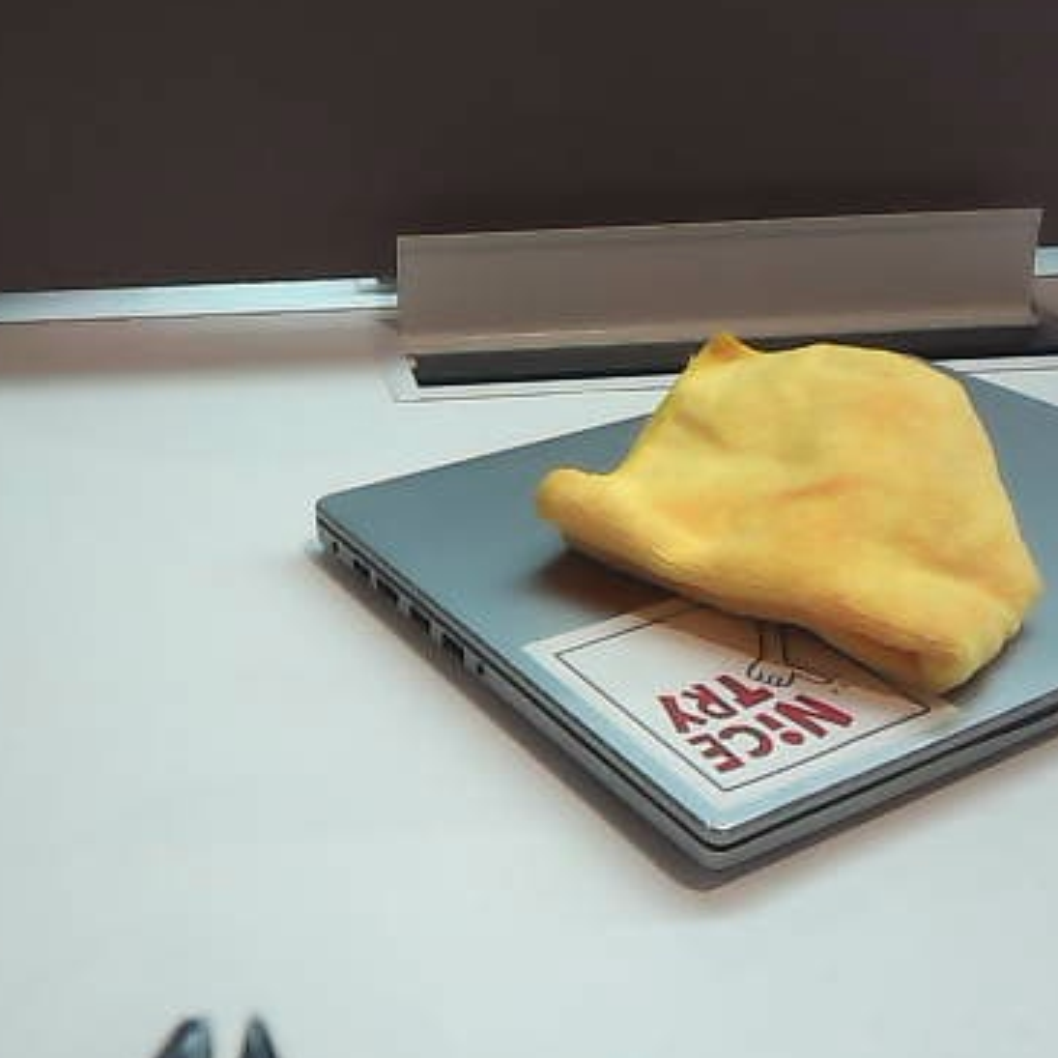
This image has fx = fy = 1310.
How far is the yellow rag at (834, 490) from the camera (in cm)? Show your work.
Physical size ≈ 14.3 cm
Opposite edges: (653, 416), (1039, 575)
Size in the image = sqrt((1039 - 653)^2 + (575 - 416)^2) = 417 px
Distance from the camera = focal length * physical size / size in the image = 1310 * 14.3 / 417 = 44.9 cm
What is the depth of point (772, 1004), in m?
0.306
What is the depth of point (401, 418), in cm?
63.2
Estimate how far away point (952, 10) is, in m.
0.710
